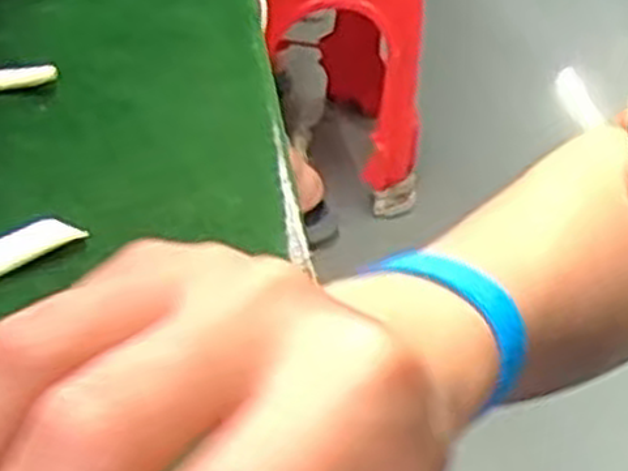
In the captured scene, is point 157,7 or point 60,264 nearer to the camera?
point 60,264

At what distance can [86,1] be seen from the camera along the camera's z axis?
0.588m

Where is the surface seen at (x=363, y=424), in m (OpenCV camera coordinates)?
(0.008, 0.032, 0.169)

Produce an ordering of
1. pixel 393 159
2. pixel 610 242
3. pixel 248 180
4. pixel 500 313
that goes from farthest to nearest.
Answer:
pixel 393 159, pixel 248 180, pixel 610 242, pixel 500 313

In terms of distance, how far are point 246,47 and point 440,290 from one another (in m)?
0.318

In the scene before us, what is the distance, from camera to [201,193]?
46.6 cm

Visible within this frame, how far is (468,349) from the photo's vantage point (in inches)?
10.87

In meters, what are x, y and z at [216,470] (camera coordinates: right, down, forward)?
(-0.015, 0.037, 0.155)

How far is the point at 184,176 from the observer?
47.3cm

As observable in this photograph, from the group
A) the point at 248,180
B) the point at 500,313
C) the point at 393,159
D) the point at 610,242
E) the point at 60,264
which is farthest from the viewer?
the point at 393,159

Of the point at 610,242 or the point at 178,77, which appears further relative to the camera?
the point at 178,77

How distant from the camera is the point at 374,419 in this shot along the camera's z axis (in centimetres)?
17.0

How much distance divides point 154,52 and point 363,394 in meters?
0.414

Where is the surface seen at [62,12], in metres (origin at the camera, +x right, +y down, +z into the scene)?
(-0.145, -0.129, 0.577)

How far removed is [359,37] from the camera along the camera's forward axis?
66.43 inches

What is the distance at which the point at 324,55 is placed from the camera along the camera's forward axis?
6.165 feet

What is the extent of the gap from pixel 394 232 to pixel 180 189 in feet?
4.285

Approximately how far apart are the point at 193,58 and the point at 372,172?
1.139 metres

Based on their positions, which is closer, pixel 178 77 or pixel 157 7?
pixel 178 77

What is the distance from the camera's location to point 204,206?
46.0 cm

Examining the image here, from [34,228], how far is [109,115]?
4.03 inches

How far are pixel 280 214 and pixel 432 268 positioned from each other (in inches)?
6.93

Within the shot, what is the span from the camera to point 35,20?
0.571 meters
